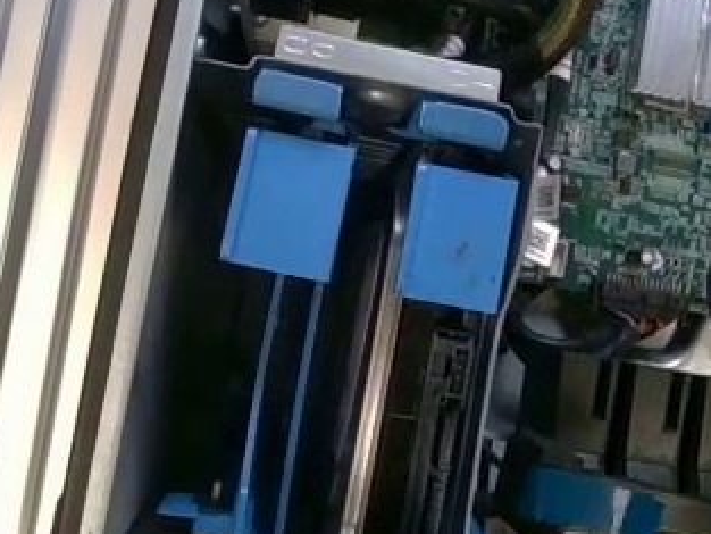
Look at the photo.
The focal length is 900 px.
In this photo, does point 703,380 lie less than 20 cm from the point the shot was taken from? nope
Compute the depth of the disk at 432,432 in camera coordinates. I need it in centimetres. 18 cm
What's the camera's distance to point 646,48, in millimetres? 305 mm
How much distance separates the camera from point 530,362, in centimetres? 26 cm
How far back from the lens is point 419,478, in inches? 7 in
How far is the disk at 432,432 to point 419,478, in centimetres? 1 cm
